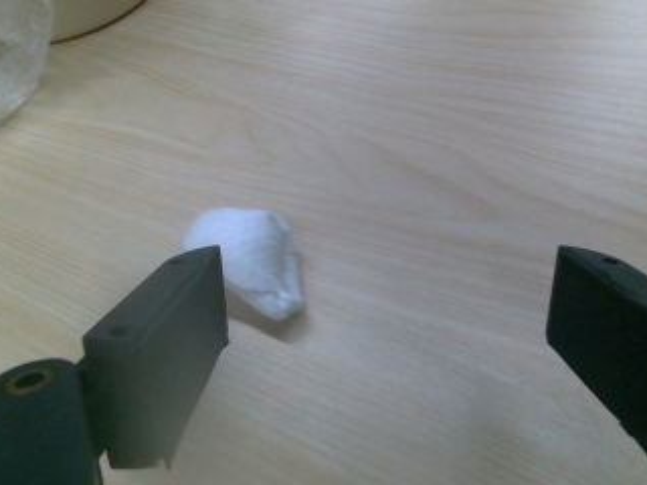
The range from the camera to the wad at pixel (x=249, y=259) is 14 centimetres.
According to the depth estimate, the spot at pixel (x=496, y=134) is 19 centimetres from the camera.
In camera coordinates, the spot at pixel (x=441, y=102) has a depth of 20 centimetres.
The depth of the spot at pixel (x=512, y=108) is 19 centimetres.
